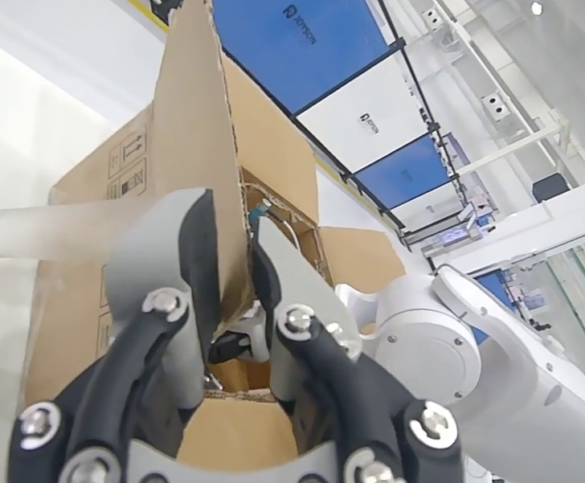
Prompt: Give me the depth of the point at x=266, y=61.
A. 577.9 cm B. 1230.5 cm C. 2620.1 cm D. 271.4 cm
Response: D.

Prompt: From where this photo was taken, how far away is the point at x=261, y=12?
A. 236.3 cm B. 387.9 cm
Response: A.

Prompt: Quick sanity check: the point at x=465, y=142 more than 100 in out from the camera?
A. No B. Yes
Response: B.

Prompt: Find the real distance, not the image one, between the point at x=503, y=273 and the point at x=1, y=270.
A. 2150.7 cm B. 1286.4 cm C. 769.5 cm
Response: C.

